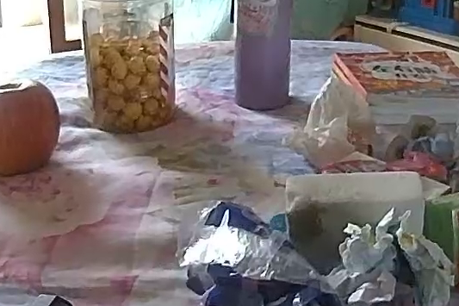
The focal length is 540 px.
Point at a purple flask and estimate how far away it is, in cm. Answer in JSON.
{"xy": [262, 16], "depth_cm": 57.0}
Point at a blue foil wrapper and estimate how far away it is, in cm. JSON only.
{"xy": [267, 297], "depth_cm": 26.0}
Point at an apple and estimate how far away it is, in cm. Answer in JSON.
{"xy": [11, 126], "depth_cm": 43.8}
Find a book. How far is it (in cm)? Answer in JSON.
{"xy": [401, 77], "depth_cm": 63.1}
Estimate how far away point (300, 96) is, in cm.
64.4
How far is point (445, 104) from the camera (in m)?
0.544
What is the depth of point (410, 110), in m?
0.546
